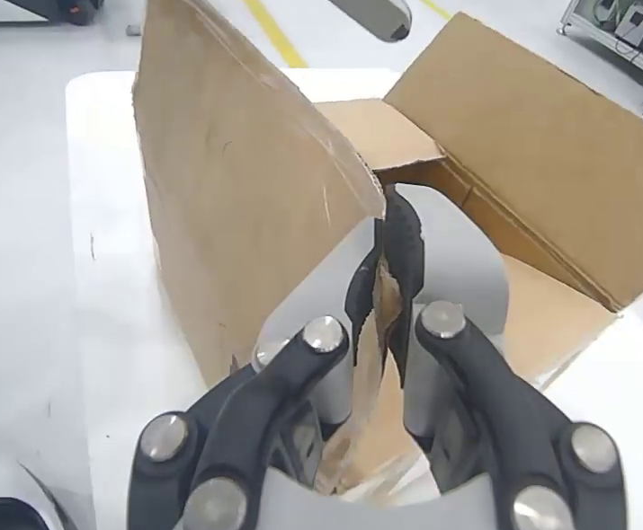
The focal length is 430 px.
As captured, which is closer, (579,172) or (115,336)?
(579,172)

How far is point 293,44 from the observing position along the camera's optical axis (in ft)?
6.875

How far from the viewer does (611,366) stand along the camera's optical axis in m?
0.446

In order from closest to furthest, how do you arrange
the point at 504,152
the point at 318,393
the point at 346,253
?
the point at 318,393 → the point at 346,253 → the point at 504,152

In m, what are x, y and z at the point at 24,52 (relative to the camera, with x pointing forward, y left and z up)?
(1.677, 1.133, 0.805)

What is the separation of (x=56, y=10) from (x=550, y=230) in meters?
2.166

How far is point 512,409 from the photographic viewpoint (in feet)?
0.229

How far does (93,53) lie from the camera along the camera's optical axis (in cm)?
174.6

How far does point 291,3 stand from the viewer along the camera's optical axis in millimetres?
2427

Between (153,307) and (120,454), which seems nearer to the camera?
(120,454)

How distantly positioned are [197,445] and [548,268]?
0.298 meters

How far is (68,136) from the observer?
0.579 meters

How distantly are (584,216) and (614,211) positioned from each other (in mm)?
21

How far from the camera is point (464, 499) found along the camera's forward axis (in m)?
0.062

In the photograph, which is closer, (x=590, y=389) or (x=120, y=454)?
(x=120, y=454)

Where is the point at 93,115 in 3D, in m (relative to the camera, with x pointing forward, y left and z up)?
(0.615, 0.315, 0.206)

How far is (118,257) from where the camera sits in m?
0.471

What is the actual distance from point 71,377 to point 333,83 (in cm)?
78.9

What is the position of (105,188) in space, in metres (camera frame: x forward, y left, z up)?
(0.529, 0.251, 0.090)

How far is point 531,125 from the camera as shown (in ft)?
1.052

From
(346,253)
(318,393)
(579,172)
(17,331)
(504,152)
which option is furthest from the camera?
(17,331)

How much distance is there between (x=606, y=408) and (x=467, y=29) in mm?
409

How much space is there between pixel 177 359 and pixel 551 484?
0.386 meters
